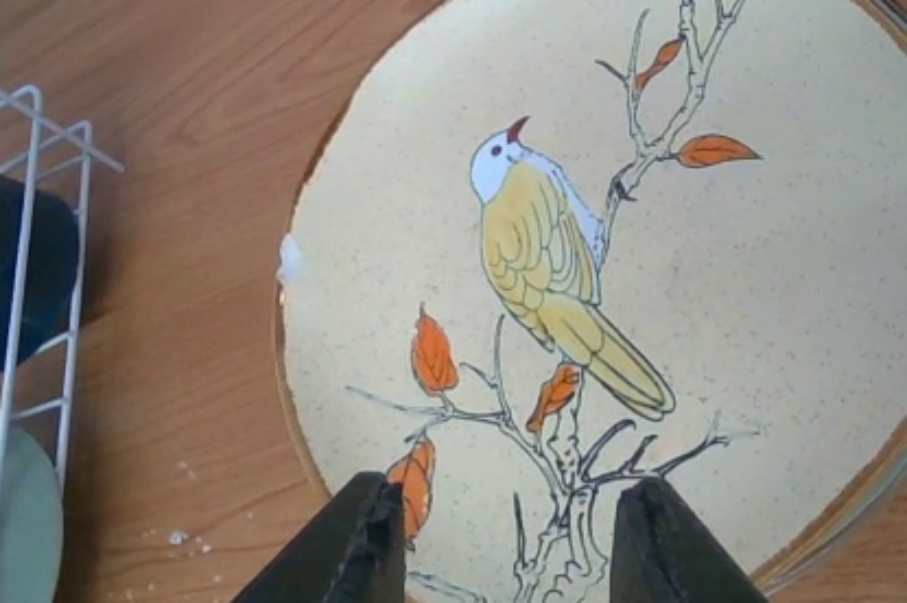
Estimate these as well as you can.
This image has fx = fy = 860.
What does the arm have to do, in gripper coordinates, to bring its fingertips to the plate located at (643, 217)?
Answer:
right: 1.3 in, down: 1.2 in, forward: 5.2 in
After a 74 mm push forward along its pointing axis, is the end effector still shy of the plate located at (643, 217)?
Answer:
yes
